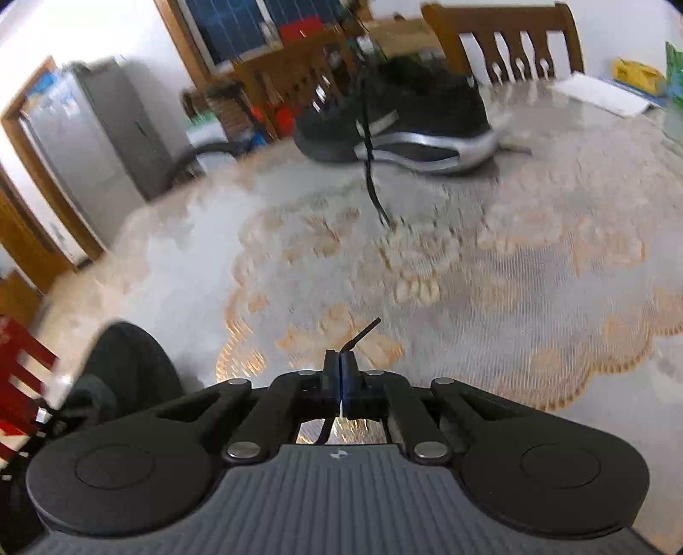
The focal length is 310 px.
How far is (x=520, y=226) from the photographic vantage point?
0.789ft

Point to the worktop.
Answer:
(512, 278)

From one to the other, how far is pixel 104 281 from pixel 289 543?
0.555 m

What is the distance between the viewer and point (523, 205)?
0.257 m

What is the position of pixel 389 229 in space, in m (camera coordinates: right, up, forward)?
(0.046, 0.045, 0.288)

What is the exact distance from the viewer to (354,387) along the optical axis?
95mm

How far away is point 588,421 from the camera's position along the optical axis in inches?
4.92

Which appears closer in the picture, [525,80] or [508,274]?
[508,274]

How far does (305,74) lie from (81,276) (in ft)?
9.791

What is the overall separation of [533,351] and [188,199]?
1.861 feet

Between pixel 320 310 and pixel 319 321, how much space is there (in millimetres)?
11

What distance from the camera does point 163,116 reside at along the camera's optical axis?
181.8 cm

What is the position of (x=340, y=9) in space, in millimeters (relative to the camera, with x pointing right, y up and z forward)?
(9, 1855, 1607)

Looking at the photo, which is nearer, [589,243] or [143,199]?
[589,243]

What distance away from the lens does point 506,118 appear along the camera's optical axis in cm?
38.9

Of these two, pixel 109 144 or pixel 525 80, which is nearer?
pixel 525 80

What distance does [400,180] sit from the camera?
34.2 centimetres

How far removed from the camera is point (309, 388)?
9.5cm
